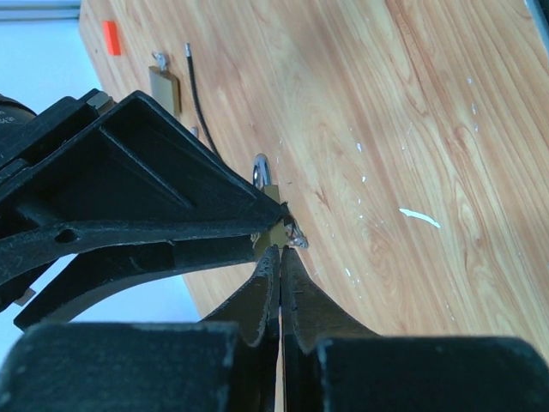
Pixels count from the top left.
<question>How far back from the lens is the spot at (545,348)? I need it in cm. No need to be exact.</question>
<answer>23 centimetres</answer>
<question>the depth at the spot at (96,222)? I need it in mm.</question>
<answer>136 millimetres</answer>
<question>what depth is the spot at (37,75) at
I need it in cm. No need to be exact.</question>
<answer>73 centimetres</answer>
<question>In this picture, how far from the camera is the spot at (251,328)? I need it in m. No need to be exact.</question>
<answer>0.07 metres</answer>
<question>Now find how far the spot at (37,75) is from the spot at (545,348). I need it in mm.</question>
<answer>879 millimetres</answer>
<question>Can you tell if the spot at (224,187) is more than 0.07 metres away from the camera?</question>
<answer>yes</answer>
